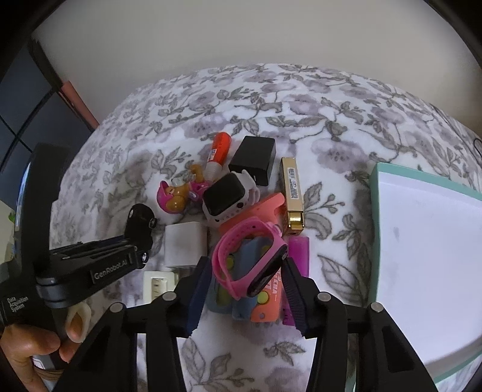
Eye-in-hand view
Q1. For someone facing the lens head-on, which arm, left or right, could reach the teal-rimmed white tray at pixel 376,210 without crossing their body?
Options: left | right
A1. left

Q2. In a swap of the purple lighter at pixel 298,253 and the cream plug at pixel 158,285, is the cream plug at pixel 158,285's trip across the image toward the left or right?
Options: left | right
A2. right

